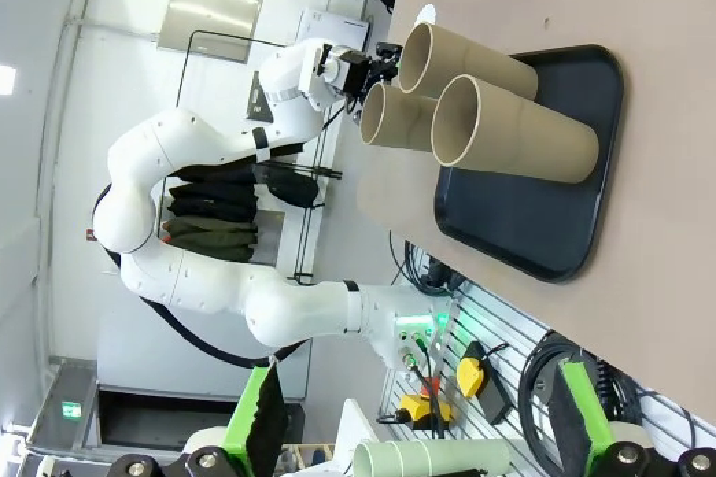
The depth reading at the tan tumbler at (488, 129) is sixteen inches.
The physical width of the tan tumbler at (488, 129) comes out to three inches.
